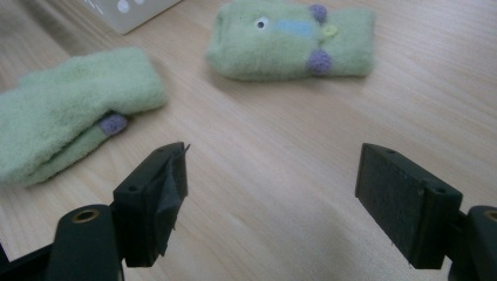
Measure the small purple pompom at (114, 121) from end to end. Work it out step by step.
Physical span ≈ 1.5 cm
Edge pixels: (102, 130), (123, 116)
Apparent span = √((123 − 102)² + (130 − 116)²) = 25 px
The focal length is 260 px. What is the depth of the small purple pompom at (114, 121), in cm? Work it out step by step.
Distance from the camera = focal length × physical span / apparent span = 260 × 1.5 / 25 = 15.6 cm
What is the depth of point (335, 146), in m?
0.146
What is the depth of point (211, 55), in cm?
16.8
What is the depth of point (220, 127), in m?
0.160
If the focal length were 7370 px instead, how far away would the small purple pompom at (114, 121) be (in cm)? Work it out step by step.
Distance from the camera = focal length × physical span / apparent span = 7370 × 1.5 / 25 = 442.2 cm
